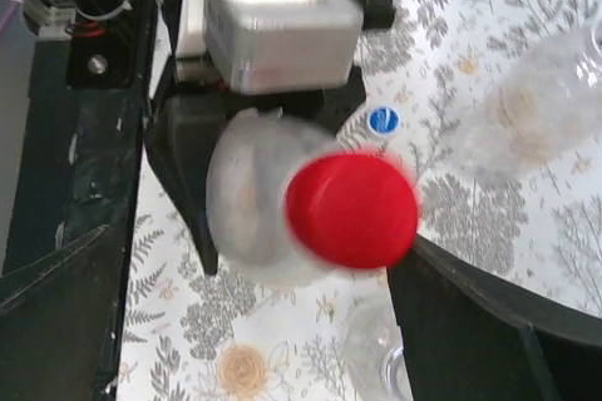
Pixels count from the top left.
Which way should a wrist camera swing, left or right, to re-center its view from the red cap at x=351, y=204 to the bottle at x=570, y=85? right
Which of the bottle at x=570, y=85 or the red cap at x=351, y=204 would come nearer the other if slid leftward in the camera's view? the bottle
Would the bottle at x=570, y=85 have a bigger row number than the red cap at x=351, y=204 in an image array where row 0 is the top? no
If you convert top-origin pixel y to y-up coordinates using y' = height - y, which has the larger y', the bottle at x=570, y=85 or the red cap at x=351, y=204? the bottle
